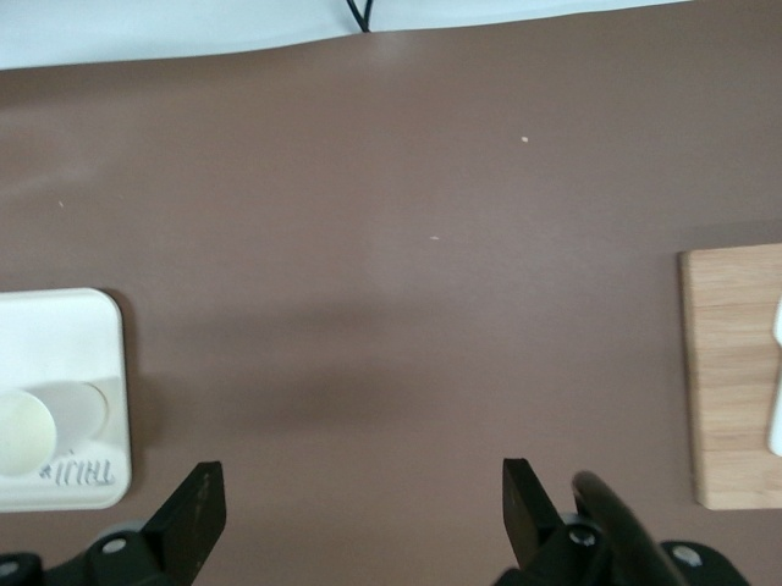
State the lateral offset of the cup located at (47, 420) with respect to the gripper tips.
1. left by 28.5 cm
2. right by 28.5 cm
1
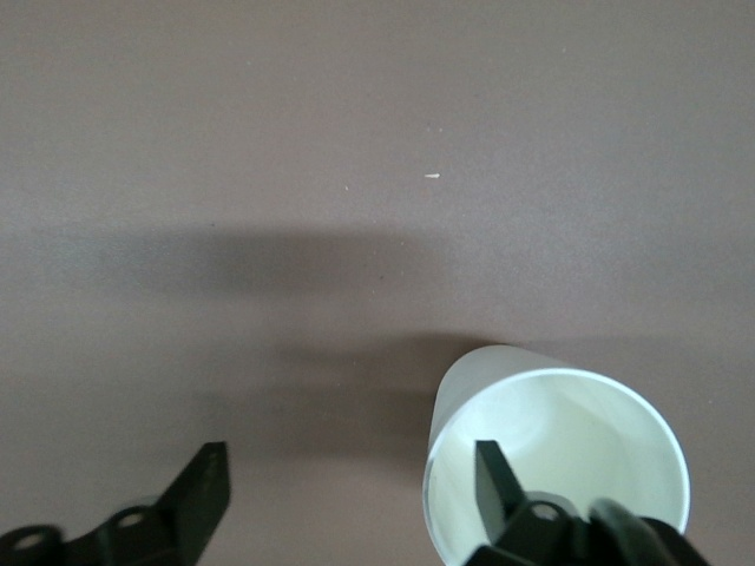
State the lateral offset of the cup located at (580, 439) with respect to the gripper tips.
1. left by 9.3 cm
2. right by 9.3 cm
2
